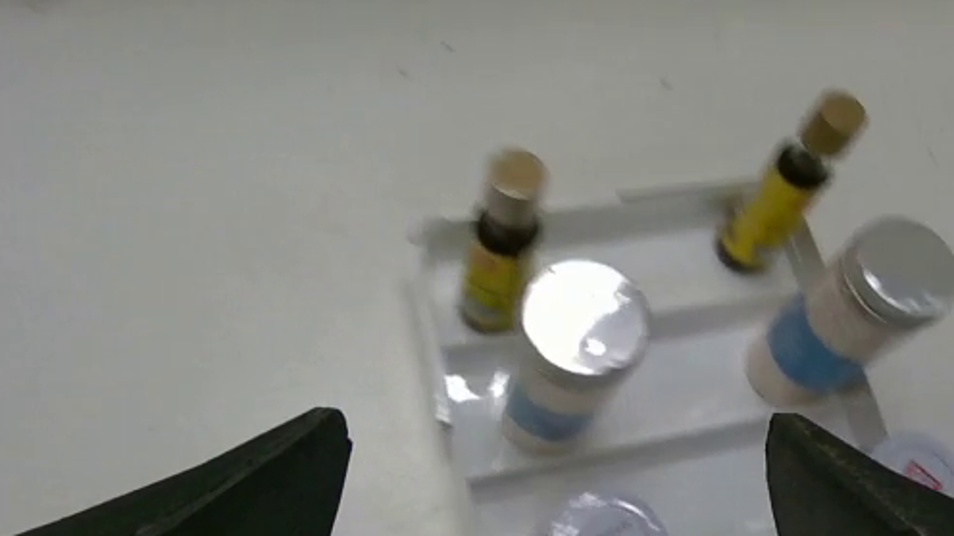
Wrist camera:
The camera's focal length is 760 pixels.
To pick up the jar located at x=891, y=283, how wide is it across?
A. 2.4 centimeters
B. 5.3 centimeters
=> B
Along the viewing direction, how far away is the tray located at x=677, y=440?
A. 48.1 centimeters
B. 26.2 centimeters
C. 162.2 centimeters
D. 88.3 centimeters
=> A
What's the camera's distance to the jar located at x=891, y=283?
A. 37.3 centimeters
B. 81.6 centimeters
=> A
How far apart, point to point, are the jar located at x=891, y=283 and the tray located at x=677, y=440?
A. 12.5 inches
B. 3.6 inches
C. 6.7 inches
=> C
